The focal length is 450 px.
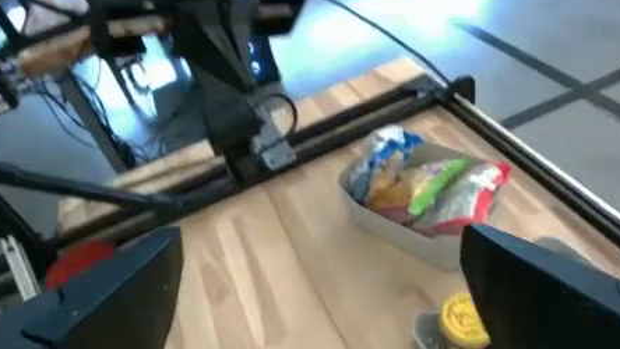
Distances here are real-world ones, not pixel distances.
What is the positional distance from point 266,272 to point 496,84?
1.915 meters

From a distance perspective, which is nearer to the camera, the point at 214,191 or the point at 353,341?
the point at 353,341

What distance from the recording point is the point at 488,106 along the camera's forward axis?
2107mm

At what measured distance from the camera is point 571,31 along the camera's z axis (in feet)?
7.860

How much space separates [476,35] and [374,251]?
2280 millimetres

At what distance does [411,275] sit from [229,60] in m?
0.381

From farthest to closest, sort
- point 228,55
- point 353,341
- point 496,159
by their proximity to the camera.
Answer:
1. point 496,159
2. point 353,341
3. point 228,55

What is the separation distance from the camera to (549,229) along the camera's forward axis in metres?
0.602

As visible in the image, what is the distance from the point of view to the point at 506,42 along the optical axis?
8.045 ft

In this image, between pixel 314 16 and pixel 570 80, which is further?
pixel 314 16

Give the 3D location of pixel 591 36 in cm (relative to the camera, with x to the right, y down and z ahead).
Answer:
(140.2, -68.6, 231.6)

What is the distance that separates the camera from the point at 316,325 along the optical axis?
57.0 cm

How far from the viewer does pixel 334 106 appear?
0.883 meters

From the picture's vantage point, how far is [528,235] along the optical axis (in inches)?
23.74

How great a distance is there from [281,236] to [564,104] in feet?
5.876

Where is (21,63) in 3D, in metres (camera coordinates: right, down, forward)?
(-0.961, -0.370, 1.462)

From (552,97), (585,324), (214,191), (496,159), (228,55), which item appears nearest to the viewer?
(585,324)

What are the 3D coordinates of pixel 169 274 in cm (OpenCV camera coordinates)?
(-3.0, 2.1, 9.6)

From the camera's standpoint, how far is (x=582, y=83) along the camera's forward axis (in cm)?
208.8

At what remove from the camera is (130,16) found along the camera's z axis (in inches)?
13.20

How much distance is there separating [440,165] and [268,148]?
30.2 cm

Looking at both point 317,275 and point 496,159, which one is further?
point 496,159

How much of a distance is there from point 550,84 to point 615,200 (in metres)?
0.732
